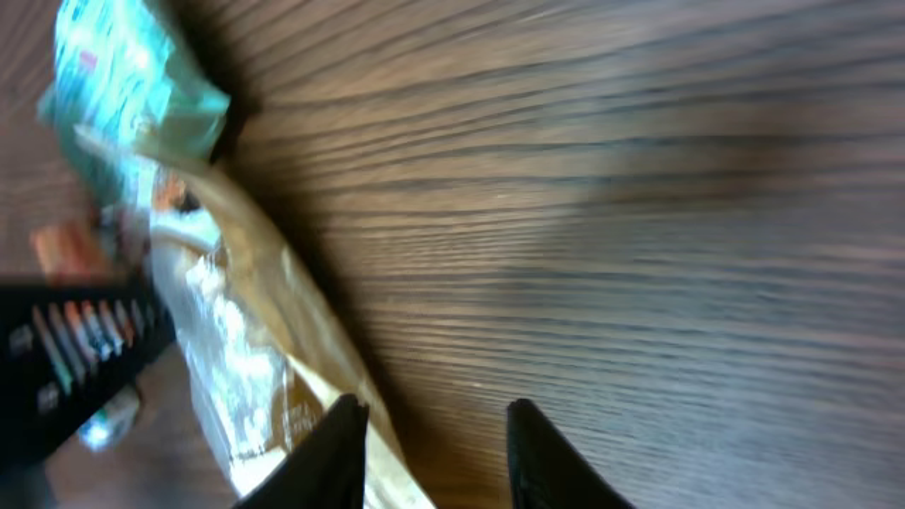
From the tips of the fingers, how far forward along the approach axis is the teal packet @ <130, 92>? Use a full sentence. Along the tool axis, the teal packet @ <130, 92> sits beyond the tool tip by 9.5 centimeters.
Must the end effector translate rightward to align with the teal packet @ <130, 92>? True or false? false
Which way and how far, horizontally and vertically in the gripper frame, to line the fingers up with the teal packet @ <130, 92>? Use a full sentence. To center the teal packet @ <130, 92> on the tool axis, the gripper moves 11.1 centimeters to the left and 5.6 centimeters up.
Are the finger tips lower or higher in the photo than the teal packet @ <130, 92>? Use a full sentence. The finger tips are lower in the photo.
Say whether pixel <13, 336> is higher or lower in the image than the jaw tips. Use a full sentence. Pixel <13, 336> is higher in the image.
